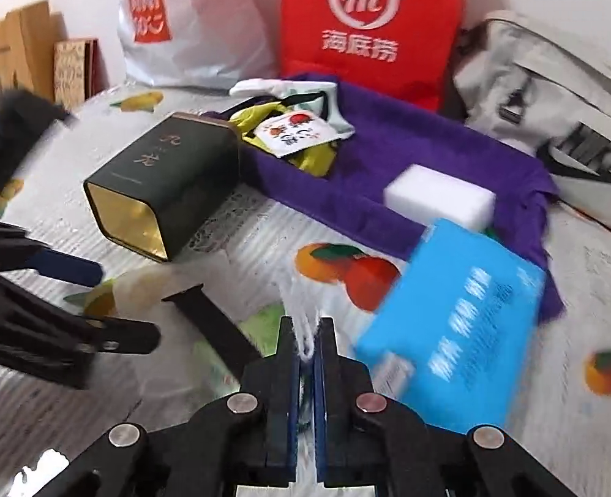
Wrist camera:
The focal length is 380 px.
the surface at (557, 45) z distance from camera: 11.7 inches
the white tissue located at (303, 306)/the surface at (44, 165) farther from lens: The surface at (44, 165)
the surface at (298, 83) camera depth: 16.8 inches
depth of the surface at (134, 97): 19.2 inches
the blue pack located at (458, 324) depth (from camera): 7.2 inches
